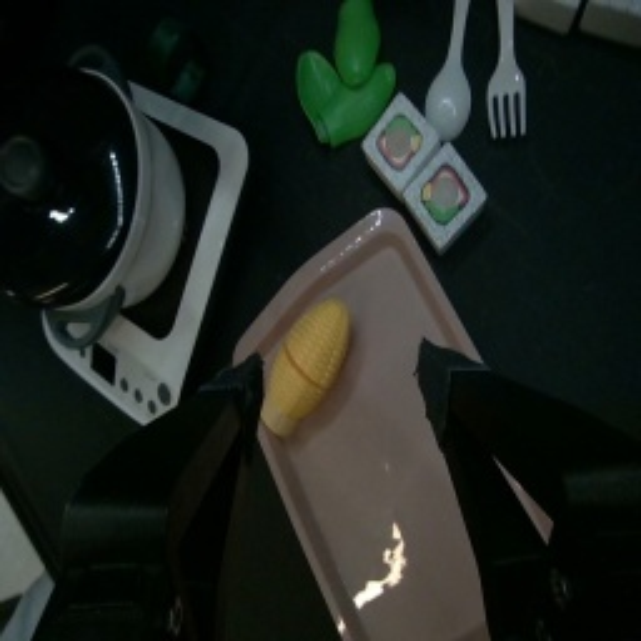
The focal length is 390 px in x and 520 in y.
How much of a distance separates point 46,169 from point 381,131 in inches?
7.74

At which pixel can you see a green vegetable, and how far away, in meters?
(349, 76), 0.273 meters

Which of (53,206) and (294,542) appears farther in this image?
(294,542)

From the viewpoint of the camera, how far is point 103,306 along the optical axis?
240 mm

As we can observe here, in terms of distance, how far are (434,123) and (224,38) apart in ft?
0.608

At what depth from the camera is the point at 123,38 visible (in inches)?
14.13

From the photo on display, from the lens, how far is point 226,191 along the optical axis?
0.899ft

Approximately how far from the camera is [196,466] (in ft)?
0.274

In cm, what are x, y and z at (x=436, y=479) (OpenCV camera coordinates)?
(7.3, 7.7, 24.9)

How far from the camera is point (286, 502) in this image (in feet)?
0.883

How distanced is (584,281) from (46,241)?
0.311 meters

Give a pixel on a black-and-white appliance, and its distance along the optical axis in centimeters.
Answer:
(224,186), 27.5 centimeters

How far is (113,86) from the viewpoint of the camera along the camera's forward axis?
239 mm

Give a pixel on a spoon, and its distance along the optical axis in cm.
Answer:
(454, 76), 25.9 cm

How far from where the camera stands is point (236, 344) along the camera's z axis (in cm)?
29.7

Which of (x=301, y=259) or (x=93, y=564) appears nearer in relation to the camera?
(x=93, y=564)

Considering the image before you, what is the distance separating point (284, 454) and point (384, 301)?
10.7 cm

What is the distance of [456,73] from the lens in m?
0.259

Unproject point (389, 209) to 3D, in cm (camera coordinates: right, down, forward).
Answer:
(4.5, -5.5, 26.3)

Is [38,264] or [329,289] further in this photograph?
[329,289]
